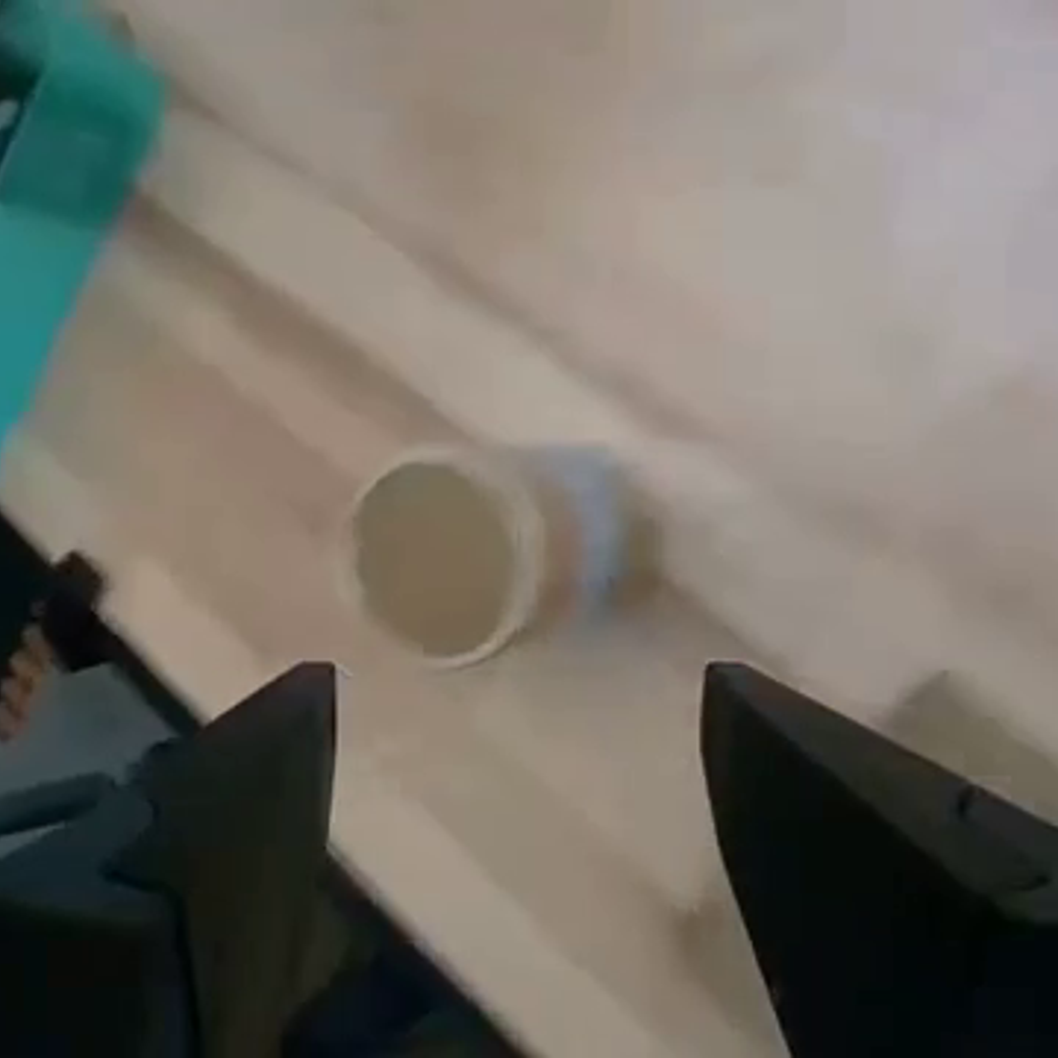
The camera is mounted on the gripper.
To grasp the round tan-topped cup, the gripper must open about 0.050 m.
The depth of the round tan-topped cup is 0.235 m.
